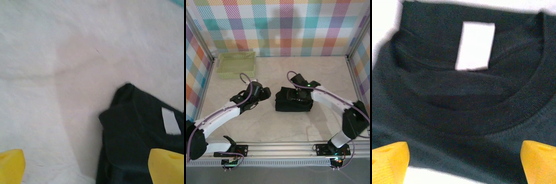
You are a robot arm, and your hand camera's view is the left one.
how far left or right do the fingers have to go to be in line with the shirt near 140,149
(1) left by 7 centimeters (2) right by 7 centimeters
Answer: 2
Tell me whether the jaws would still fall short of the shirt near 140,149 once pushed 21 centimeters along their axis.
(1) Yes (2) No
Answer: 2
